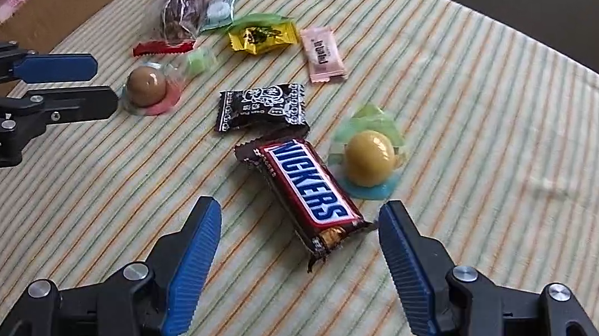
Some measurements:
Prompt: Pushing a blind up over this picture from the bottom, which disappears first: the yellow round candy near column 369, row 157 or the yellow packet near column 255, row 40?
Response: The yellow round candy.

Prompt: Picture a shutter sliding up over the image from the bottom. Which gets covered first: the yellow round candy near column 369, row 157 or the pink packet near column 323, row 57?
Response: The yellow round candy.

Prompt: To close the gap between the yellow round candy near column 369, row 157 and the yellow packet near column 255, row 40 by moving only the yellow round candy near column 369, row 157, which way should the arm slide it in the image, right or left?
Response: Left.

